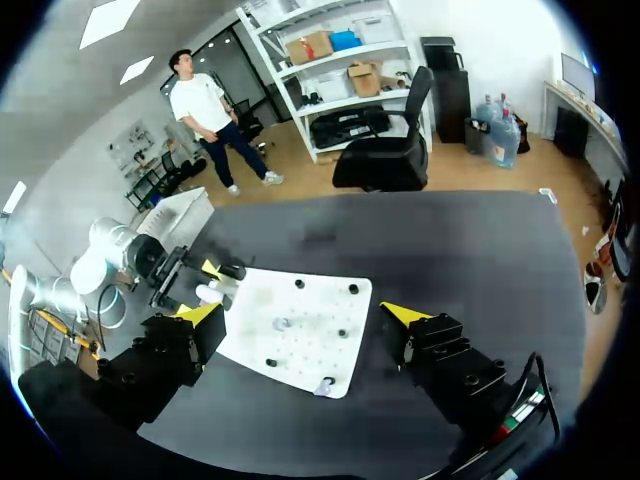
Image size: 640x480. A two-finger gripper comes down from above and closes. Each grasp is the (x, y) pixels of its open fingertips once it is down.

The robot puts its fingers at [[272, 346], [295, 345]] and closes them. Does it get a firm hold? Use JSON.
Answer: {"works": false, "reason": "misses"}

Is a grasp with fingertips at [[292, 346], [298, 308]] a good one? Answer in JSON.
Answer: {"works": false, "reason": "slips"}

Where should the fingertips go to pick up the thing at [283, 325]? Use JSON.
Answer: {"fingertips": [[281, 345], [287, 308]]}

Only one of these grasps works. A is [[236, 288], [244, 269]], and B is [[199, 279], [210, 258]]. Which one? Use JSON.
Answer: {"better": "B", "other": "off_balance"}

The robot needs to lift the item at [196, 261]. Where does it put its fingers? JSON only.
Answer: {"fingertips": [[206, 281], [216, 260]]}

